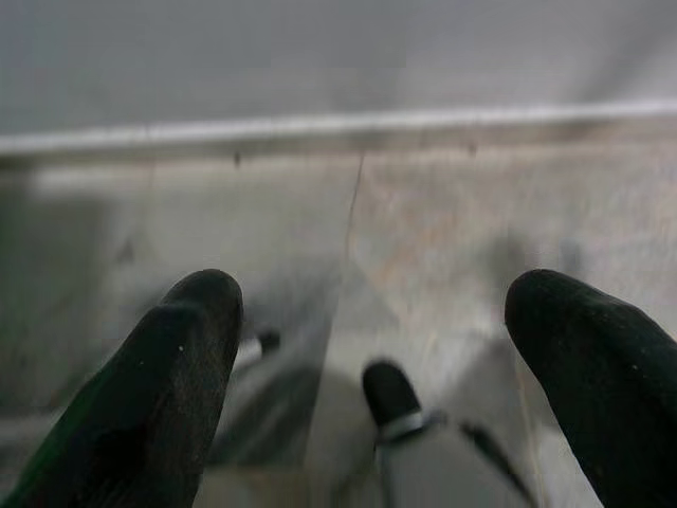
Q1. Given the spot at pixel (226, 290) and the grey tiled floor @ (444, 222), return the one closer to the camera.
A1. the spot at pixel (226, 290)

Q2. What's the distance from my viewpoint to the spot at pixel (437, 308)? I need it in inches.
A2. 25.9 in

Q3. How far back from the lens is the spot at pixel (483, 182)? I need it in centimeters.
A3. 69.3 cm

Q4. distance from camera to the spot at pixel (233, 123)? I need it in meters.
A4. 0.655 m

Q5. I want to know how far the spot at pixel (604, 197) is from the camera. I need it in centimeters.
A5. 67.4 cm

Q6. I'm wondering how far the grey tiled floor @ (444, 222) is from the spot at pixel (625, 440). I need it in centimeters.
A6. 63.5 cm

